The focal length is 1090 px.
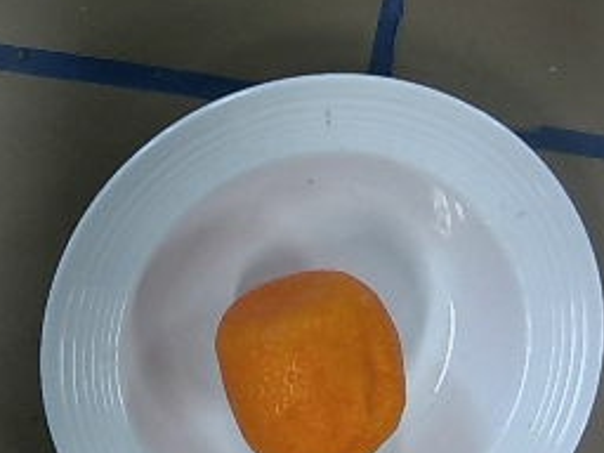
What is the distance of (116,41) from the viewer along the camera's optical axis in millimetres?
416

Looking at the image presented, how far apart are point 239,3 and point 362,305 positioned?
0.411 feet

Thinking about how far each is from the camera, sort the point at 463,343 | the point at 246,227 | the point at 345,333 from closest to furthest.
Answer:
the point at 345,333 → the point at 246,227 → the point at 463,343

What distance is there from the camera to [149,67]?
0.421 meters

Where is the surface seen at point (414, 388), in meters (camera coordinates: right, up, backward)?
(0.047, -0.068, -0.469)

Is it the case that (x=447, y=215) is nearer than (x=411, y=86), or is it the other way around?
(x=411, y=86)

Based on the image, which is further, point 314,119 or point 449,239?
point 449,239

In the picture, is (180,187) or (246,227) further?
(246,227)

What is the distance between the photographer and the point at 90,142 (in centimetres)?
42.3

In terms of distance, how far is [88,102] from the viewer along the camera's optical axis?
419mm

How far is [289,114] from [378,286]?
92 mm

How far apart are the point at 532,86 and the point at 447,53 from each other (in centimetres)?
3.9

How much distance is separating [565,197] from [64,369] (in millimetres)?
202

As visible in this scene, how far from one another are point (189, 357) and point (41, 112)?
4.57 inches

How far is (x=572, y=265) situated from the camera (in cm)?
44.0

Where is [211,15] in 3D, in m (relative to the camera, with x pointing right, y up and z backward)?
(-0.035, 0.082, -0.422)

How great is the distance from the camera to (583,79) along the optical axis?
460mm

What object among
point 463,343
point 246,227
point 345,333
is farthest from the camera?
point 463,343

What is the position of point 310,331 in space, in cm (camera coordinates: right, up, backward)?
(0.3, -3.7, -39.2)

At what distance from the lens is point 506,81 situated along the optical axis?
0.453 metres

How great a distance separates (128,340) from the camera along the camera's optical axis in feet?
1.379

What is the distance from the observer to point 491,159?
0.423 metres
